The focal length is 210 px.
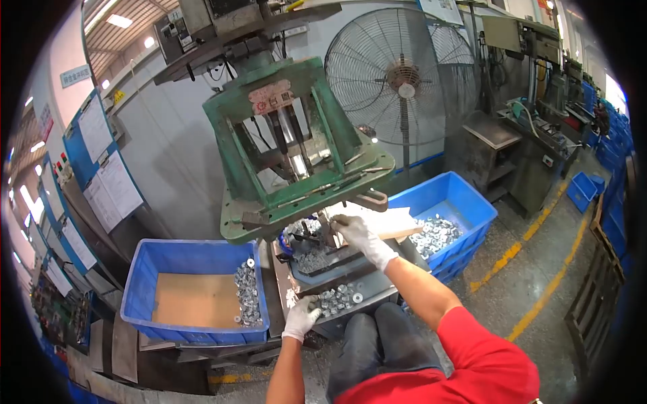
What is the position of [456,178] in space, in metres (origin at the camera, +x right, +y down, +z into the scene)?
(0.667, -0.135, 0.891)

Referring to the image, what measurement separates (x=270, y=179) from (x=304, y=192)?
25.55 inches

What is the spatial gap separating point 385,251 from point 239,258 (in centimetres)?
59.0

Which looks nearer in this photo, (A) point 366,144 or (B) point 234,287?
(A) point 366,144

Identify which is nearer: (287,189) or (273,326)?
(287,189)

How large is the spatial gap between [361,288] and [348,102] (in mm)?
857

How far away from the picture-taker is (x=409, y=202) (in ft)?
3.24

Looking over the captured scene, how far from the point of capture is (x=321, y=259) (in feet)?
1.90

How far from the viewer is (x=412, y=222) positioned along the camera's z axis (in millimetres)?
636

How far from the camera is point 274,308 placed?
56.7cm

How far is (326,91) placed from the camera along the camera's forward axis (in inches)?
13.00

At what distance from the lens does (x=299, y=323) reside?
453 millimetres

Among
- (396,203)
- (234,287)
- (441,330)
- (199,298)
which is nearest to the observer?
(441,330)

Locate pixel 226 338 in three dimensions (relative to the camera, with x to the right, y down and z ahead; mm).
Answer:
(-326, 444, 522)

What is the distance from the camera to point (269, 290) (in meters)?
0.61

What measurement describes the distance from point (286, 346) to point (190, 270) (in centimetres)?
57.1

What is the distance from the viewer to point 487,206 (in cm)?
73.0

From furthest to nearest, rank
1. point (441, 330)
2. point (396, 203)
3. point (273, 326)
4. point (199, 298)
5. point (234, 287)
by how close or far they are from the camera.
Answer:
1. point (396, 203)
2. point (234, 287)
3. point (199, 298)
4. point (273, 326)
5. point (441, 330)

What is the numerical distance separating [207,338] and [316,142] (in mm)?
723

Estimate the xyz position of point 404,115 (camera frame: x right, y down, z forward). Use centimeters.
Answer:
(40.7, -46.2, 94.1)

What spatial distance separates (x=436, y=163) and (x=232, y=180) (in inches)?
61.96

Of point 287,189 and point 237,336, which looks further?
point 237,336

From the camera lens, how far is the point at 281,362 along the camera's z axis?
1.225 feet
